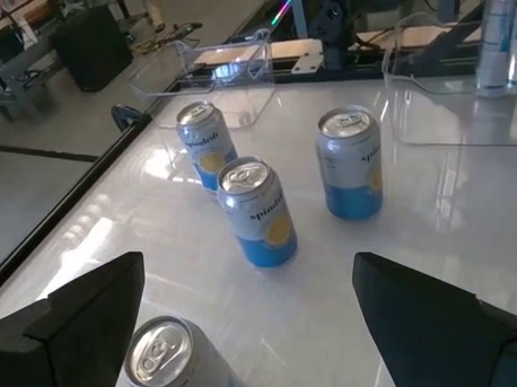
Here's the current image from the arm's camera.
<question>How far must I translate sideways so my jaws align with the silver-topped can at 349,131 (millimeters)?</question>
<answer>right: 115</answer>
<question>how far is the silver-topped can at 349,131 off the gripper line vertically in the hand cam
(in millimeters)</question>
<answer>up: 2</answer>
<question>How far forward must the end effector still travel before its fingertips draw even with the silver-topped can at 349,131 (millimeters)?</question>
<answer>266</answer>
